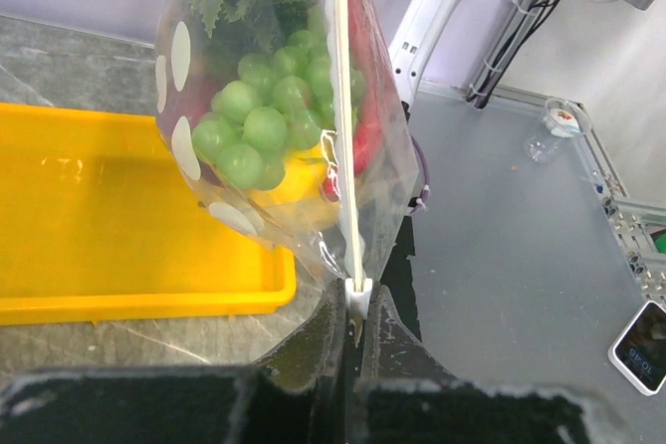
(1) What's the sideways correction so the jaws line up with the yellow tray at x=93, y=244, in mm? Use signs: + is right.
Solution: -309
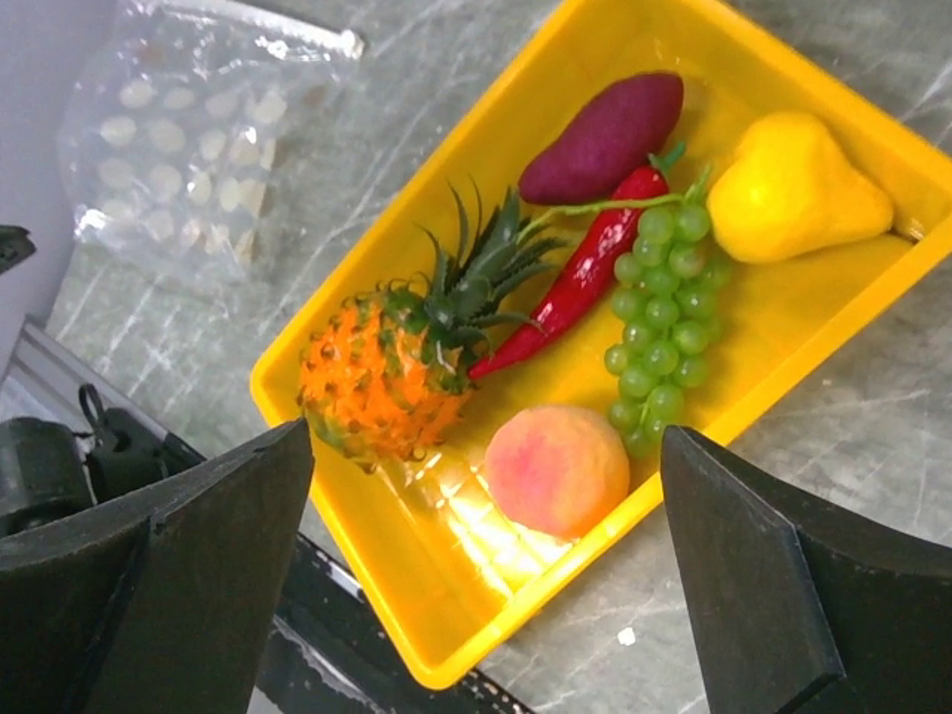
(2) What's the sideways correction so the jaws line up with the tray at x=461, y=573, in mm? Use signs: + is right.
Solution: -27
